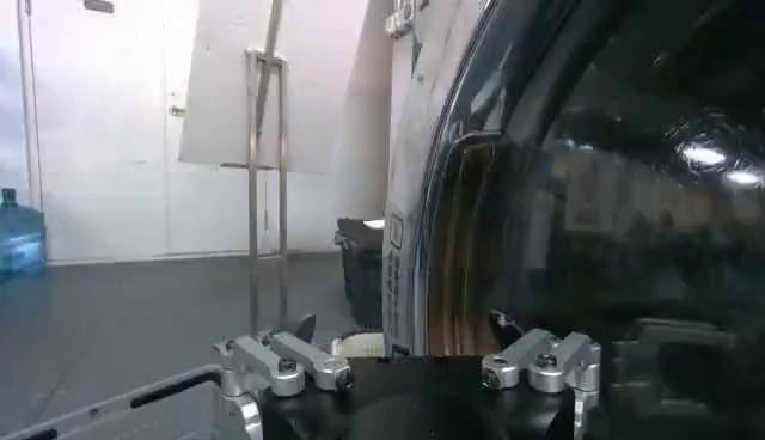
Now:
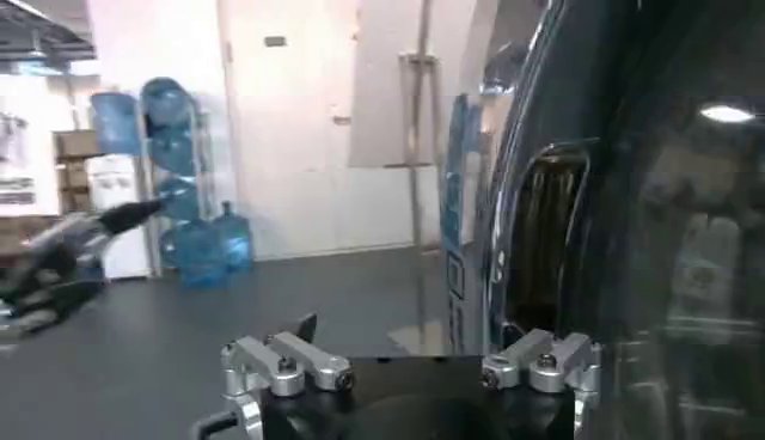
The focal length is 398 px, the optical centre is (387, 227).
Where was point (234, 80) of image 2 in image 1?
[32, 39]
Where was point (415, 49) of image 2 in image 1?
[263, 47]
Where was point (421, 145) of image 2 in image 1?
[263, 147]
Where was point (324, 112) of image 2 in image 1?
[162, 101]
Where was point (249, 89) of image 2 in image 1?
[55, 54]
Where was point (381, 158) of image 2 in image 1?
[219, 156]
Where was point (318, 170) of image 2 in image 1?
[146, 163]
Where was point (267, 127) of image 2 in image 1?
[79, 104]
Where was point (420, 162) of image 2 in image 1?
[262, 164]
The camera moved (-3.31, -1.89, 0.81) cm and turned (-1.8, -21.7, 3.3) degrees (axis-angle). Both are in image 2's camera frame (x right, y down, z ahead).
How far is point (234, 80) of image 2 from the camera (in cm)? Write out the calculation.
In image 1: (32, 39)
Lens distortion: small
With the camera's turn undone = (32, 39) rotated by (1.8, 21.7, -3.3) degrees = (232, 78)
Shift in x = 232 - 234 = -2 px, too small to triangulate
Depth: about 304.8 cm
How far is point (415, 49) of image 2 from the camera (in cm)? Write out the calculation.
In image 1: (263, 47)
Lens distortion: small
With the camera's turn undone = (263, 47) rotated by (1.8, 21.7, -3.3) degrees = (407, 44)
Shift in x = 407 - 415 = -8 px, too small to triangulate
Depth: about 137.7 cm
